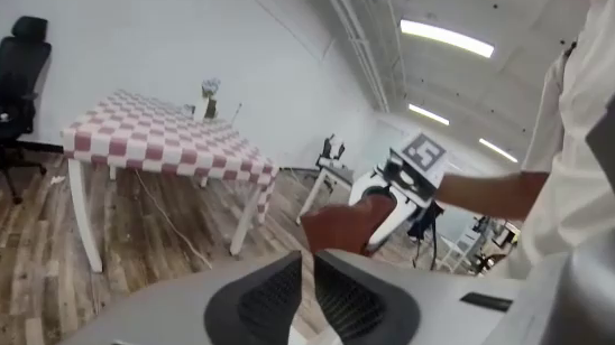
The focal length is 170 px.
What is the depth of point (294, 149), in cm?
289.8
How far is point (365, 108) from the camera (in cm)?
404.1
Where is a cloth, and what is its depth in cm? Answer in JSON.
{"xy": [343, 227], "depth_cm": 19.8}
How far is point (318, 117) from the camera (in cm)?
294.2
